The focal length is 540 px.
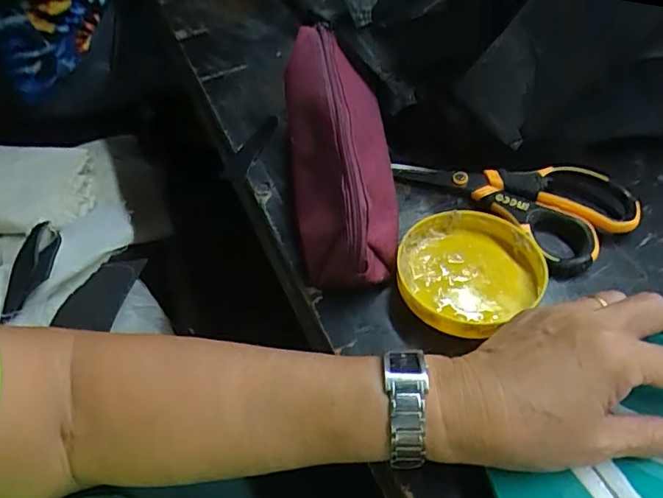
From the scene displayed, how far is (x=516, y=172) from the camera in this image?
0.394 m

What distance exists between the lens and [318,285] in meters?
0.363

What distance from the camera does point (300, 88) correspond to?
38.9 cm

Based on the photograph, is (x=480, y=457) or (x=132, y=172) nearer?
(x=480, y=457)

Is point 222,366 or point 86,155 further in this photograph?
point 86,155

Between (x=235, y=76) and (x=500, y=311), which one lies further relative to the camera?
(x=235, y=76)

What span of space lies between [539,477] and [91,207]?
2.138 feet

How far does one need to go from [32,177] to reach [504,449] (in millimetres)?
759

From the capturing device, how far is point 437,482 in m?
0.294

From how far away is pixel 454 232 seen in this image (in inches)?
14.92

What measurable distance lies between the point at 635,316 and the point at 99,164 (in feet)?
2.499

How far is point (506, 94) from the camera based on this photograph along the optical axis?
36.5 centimetres

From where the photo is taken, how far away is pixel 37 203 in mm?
724

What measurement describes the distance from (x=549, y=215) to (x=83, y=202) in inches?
23.85

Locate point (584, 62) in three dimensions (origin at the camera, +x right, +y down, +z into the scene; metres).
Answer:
(0.162, -0.120, 0.345)

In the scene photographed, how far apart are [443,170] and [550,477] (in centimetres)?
22.5

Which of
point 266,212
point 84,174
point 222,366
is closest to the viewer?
point 222,366

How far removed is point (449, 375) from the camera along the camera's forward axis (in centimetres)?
27.2

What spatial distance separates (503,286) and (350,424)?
0.148m

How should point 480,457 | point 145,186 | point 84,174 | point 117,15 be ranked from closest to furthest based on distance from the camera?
point 480,457 → point 84,174 → point 145,186 → point 117,15

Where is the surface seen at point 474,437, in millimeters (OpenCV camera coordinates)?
(66, 87, 248)

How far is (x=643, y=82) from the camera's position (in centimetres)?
36.5

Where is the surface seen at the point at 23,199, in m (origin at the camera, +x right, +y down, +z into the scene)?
(-0.424, -0.069, 0.741)
